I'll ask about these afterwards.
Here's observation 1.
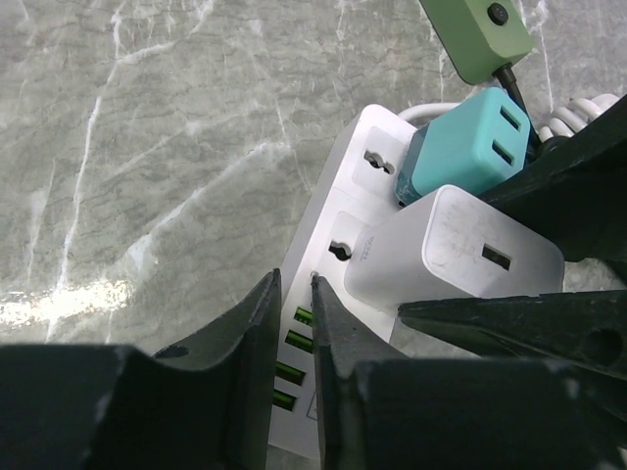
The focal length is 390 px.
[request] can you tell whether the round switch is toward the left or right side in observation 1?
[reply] Right.
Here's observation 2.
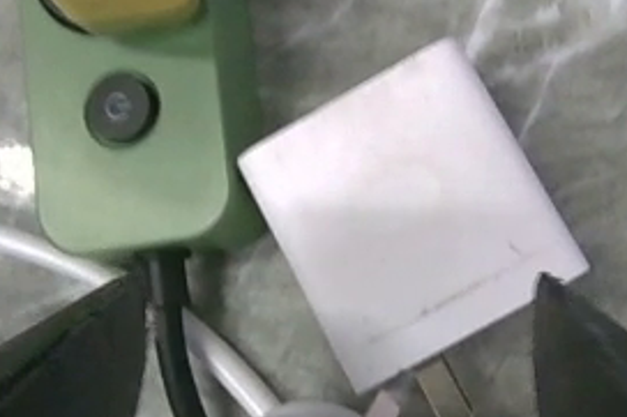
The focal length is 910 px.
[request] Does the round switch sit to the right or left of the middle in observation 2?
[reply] Left.
